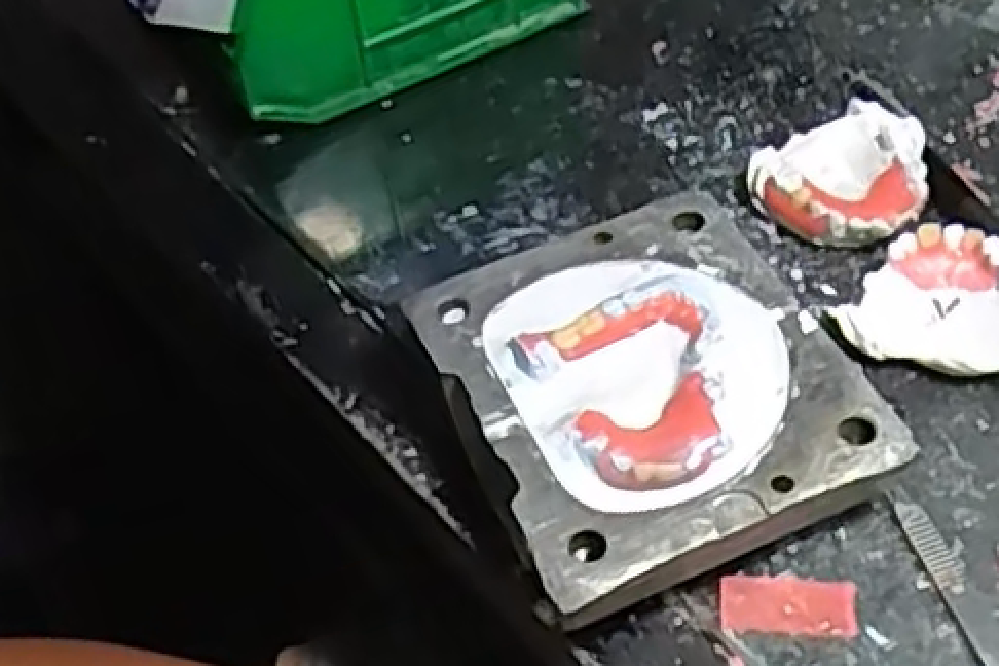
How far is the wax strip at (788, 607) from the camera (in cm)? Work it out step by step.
Edges: (718, 602), (856, 610)
Real size ≈ 4.2 cm
Size in pixels = √((856 - 718)² + (610 - 602)²) = 138 px
Focal length ≈ 1170 px
Distance from the camera = focal length × real size / size in pixels = 1170 × 4.2 / 138 = 35.6 cm
